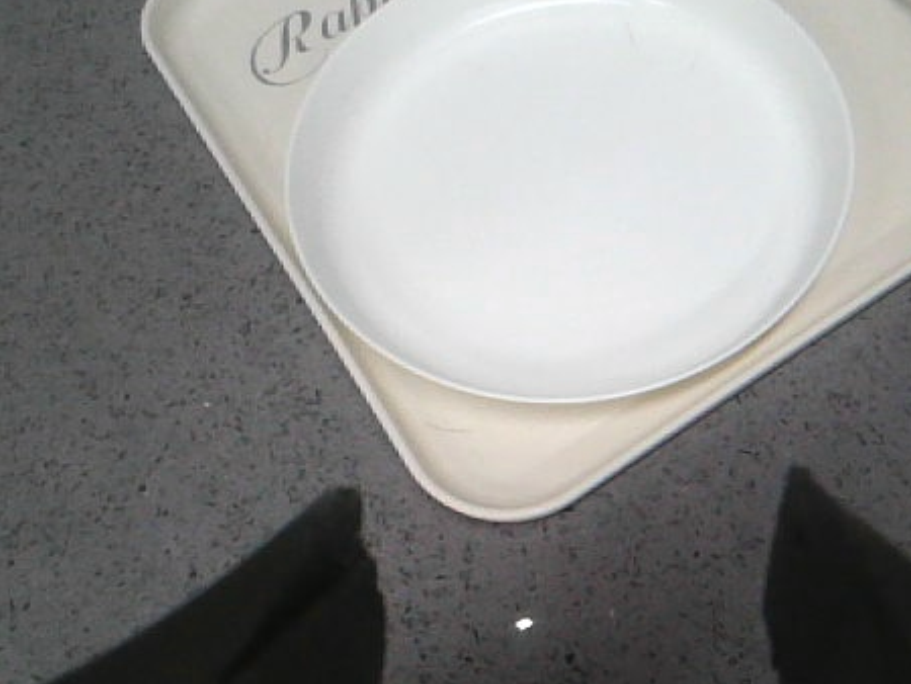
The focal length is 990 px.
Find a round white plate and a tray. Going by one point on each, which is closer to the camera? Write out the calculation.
Round white plate: at (569, 164), depth ≈ 33.7 cm
Tray: at (245, 19), depth ≈ 38.2 cm
Compare the depths: 33.7 < 38.2
Answer: round white plate
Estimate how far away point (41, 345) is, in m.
0.323
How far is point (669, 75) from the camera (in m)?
0.352
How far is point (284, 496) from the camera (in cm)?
29.3
